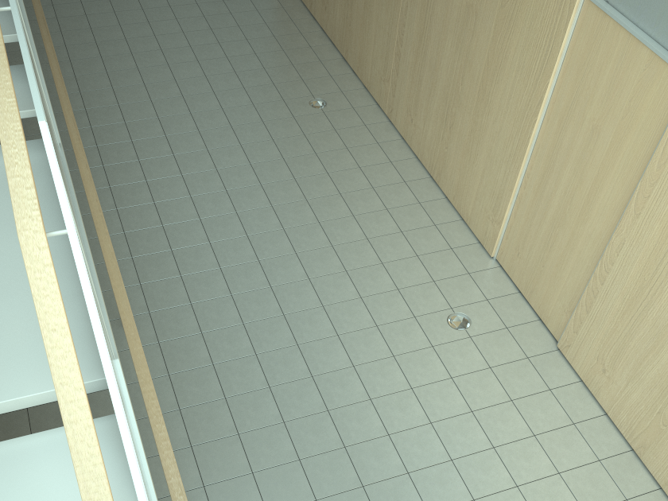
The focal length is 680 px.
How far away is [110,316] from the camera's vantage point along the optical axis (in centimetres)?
512

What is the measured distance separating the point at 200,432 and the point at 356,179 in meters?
3.12

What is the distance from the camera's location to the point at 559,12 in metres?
4.84

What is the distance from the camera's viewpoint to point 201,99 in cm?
750

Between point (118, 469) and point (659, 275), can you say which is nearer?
point (118, 469)

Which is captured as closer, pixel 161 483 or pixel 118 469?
pixel 118 469

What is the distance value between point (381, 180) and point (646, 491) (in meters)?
3.63

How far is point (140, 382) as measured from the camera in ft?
11.8

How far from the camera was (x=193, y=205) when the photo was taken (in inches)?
244

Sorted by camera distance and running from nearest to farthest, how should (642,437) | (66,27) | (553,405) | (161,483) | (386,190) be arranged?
(161,483)
(642,437)
(553,405)
(386,190)
(66,27)

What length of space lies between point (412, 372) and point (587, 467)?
1.37 meters

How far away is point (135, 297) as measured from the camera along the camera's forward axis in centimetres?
530

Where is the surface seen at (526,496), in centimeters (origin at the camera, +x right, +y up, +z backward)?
(126, -156, -416)

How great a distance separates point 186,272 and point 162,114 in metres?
2.30

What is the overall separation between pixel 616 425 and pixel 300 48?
5619 millimetres

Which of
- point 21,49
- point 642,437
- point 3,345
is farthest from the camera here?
point 642,437

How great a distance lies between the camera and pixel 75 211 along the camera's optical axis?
3305 mm

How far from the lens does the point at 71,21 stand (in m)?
8.54

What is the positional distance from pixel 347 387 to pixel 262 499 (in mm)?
1087

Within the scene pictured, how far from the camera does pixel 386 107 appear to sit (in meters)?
7.49

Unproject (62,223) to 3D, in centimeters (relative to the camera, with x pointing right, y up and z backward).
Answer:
(-132, 12, -343)

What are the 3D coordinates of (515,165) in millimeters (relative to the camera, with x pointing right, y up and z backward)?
(1361, 603, -5461)

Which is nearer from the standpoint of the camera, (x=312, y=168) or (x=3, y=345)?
(x=3, y=345)
